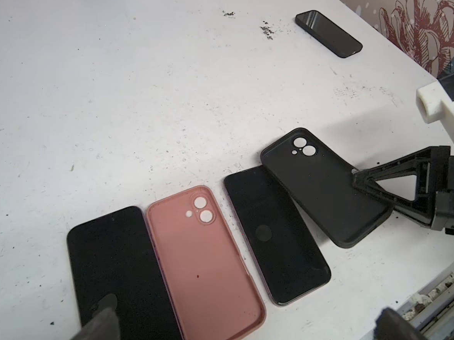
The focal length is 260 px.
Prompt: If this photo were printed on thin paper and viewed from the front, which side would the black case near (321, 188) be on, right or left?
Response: right

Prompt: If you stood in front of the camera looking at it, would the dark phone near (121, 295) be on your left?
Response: no

